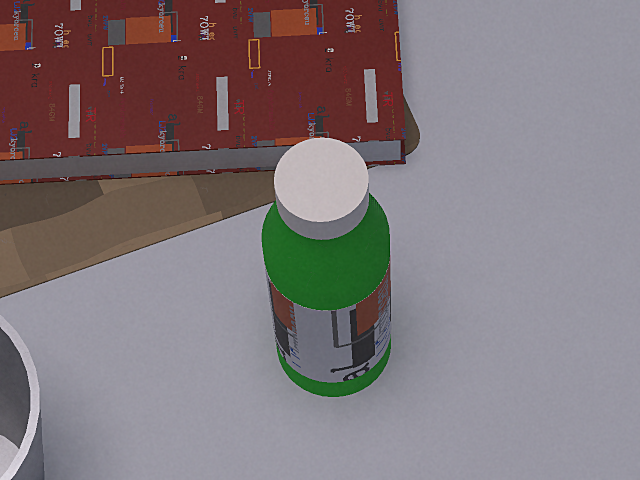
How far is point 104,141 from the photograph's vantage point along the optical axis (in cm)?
79.5

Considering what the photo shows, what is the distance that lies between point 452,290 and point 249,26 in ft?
0.43

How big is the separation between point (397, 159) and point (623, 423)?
0.447 feet

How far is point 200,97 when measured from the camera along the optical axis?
80.2 cm

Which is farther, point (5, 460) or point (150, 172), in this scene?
point (150, 172)

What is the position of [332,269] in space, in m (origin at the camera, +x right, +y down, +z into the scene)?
(0.004, 0.010, 0.677)

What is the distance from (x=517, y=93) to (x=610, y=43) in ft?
0.14

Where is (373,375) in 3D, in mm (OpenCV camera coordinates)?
(20, 50, 767)

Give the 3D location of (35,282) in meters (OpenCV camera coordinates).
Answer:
(-0.109, 0.016, 0.794)

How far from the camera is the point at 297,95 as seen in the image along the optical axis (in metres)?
0.80

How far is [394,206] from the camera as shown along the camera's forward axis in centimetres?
80.4

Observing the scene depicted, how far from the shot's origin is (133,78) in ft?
2.65

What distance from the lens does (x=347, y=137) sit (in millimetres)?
792

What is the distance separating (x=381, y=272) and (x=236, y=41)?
0.512ft

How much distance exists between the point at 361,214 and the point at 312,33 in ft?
0.55

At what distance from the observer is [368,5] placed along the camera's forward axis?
817 mm

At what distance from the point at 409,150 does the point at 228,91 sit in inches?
2.93

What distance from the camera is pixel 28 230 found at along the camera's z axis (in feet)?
2.64

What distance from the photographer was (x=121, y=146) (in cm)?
79.4
